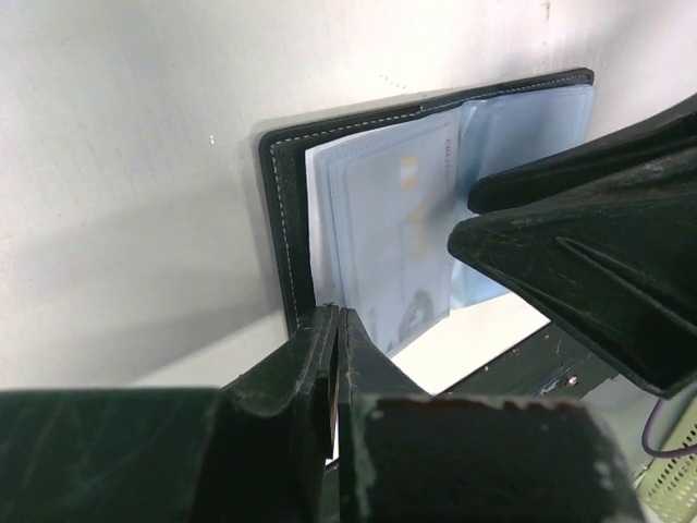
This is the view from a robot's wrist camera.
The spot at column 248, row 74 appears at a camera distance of 11.9cm.
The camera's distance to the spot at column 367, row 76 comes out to 13.6cm.
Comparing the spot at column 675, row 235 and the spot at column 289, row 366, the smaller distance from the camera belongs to the spot at column 289, row 366.
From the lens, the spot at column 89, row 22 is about 9.7cm away.
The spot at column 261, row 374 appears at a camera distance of 8.5cm.
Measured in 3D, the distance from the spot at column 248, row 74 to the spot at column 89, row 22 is 3.8cm.
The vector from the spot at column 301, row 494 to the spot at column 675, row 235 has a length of 12.1cm.
